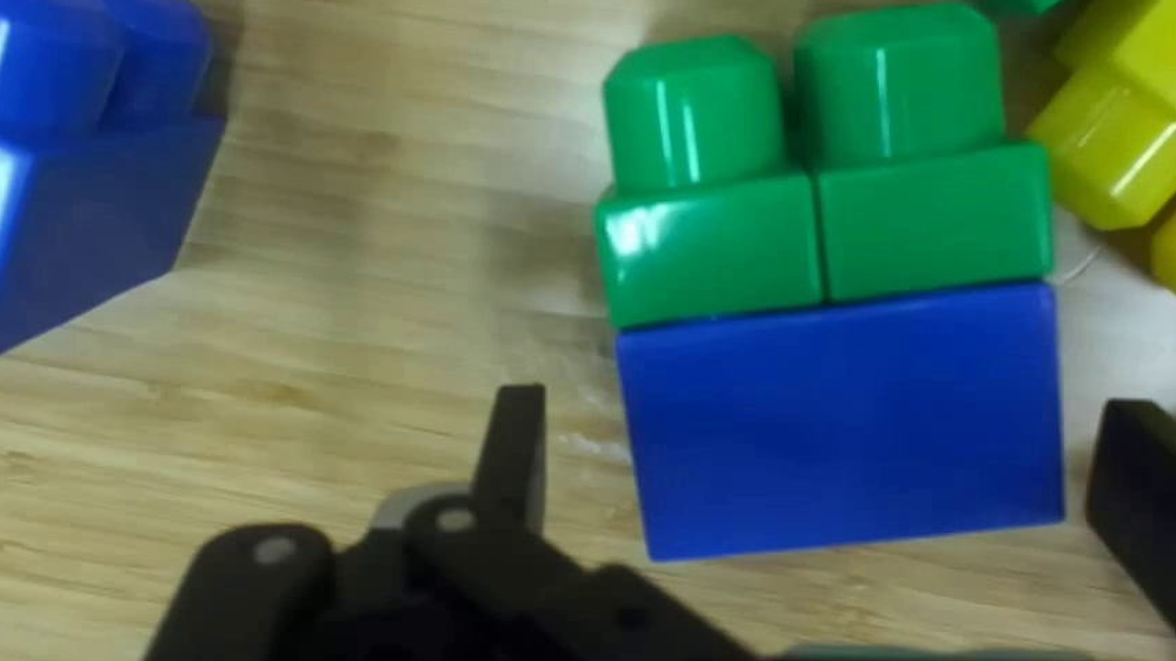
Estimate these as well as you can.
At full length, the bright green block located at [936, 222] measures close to 3.3 cm.
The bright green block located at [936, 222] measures 1.9 cm across.
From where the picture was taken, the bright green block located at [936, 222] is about 14.9 cm away.
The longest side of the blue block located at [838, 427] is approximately 6.5 cm.
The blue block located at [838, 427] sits 15.6 cm from the camera.
